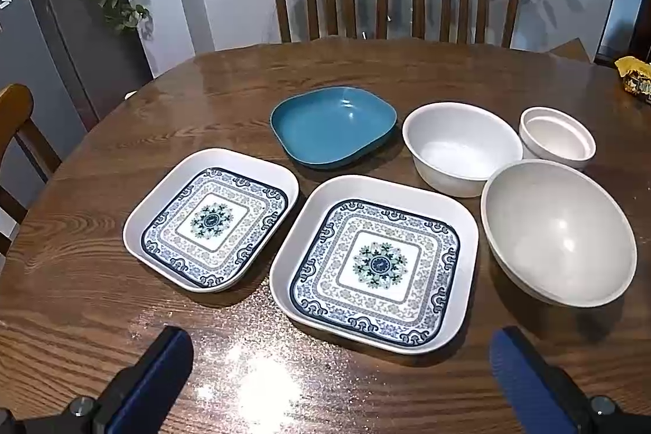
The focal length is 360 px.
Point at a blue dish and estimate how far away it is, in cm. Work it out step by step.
Pixel: (326, 127)
Edges: (280, 142), (393, 108)
Span in pixels = sqrt((393 - 280)**2 + (142 - 108)**2) = 118 px
True span ~ 13.1 cm
Distance from the camera = focal length * true span / span in pixels = 360 * 13.1 / 118 = 40.0 cm
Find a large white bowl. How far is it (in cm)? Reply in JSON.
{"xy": [559, 235], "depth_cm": 28.4}
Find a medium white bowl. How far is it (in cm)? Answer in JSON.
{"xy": [459, 143], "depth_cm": 36.3}
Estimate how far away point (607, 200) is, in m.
0.25
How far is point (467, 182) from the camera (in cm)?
28.3
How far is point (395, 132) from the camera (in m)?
0.40
